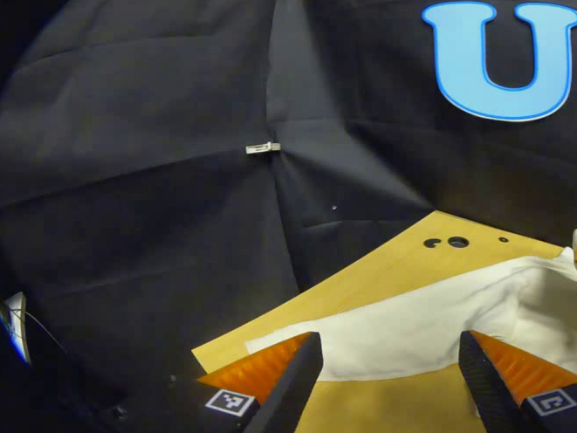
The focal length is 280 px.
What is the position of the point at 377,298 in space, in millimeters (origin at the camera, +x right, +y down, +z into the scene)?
(151, 168, 463)

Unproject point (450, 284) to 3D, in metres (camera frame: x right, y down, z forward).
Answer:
(0.292, 0.149, 0.440)

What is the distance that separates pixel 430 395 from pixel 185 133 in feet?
2.60

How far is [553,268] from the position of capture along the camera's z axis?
1.177ft

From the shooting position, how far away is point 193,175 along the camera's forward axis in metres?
0.72

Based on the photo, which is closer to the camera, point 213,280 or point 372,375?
point 372,375

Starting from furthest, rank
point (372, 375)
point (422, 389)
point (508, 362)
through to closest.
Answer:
point (372, 375) > point (422, 389) > point (508, 362)

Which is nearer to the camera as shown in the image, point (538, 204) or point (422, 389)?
point (422, 389)

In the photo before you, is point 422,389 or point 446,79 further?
point 446,79

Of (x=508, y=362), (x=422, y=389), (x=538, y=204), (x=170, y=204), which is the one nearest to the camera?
(x=508, y=362)

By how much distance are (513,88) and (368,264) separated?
1.692 feet

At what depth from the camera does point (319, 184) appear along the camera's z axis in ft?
2.68

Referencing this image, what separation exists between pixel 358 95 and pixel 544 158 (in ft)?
1.67

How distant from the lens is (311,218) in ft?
2.76

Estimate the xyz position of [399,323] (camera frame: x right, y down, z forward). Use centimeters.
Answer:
(16.4, 19.8, 39.1)

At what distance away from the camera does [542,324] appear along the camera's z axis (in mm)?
266

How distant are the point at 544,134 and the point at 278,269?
83.4cm

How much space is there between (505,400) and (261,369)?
0.342ft

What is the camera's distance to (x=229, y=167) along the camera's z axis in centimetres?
76.1

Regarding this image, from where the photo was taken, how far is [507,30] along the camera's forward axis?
0.967ft

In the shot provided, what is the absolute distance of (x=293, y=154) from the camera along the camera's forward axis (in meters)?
0.80

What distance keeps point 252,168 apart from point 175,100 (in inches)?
12.42

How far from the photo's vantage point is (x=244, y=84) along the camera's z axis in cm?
71.4
